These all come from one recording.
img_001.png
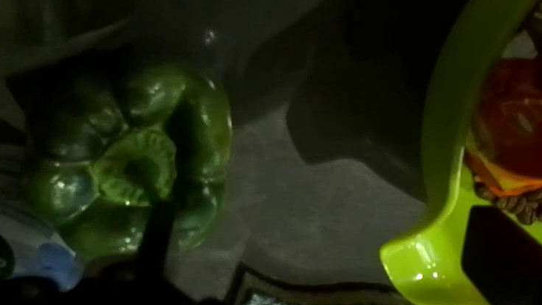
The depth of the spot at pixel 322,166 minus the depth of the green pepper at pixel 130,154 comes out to 9.4 cm.
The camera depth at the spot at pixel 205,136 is 18.7 cm.
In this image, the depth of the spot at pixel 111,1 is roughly 15.5 cm.
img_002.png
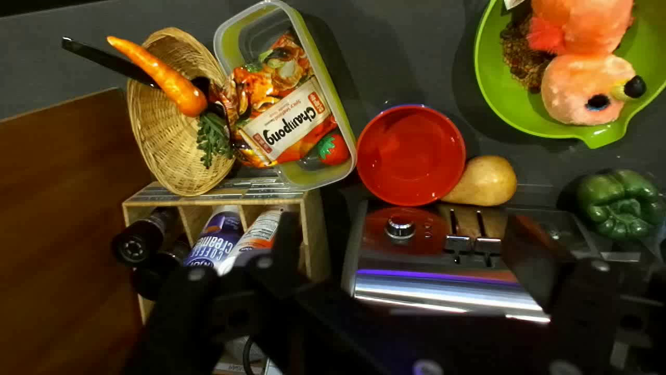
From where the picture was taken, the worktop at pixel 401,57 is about 49.5 cm away.
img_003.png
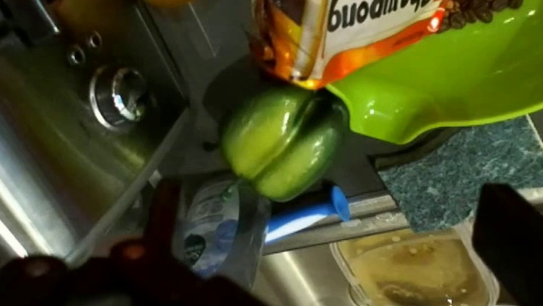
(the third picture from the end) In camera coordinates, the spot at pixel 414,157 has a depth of 28.0 cm.
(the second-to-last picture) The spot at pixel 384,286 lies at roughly 41.7 cm from the camera.
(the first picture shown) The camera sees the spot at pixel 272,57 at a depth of 25.6 cm.
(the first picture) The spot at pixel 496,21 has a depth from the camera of 17.4 cm.
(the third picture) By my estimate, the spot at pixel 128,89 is 31.9 cm from the camera.
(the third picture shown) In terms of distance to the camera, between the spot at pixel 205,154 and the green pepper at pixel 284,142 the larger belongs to the spot at pixel 205,154.
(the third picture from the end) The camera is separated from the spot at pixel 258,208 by 28.7 cm.
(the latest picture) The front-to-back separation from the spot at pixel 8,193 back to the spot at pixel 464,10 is 7.6 cm.
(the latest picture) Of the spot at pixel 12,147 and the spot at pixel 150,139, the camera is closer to the spot at pixel 12,147.
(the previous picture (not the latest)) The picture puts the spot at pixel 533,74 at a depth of 45.6 cm.
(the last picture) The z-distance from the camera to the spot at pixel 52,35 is 26.7 cm.
